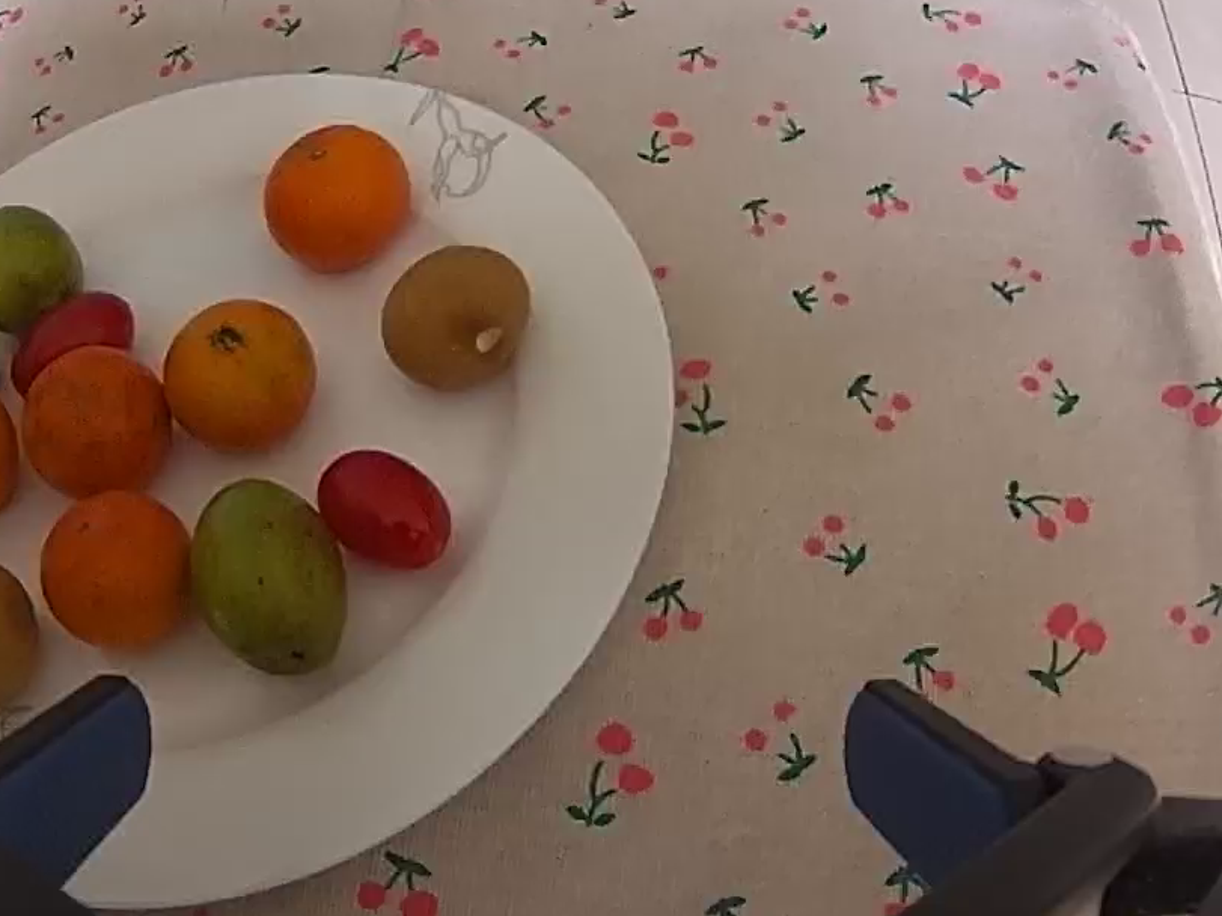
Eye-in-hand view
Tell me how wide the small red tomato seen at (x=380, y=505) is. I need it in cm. 2.6 cm
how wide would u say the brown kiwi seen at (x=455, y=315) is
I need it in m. 0.029 m
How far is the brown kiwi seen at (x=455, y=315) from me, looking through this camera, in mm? 220 mm
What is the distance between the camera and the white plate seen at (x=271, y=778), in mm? 186 mm
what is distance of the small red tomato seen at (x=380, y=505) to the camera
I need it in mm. 201 mm
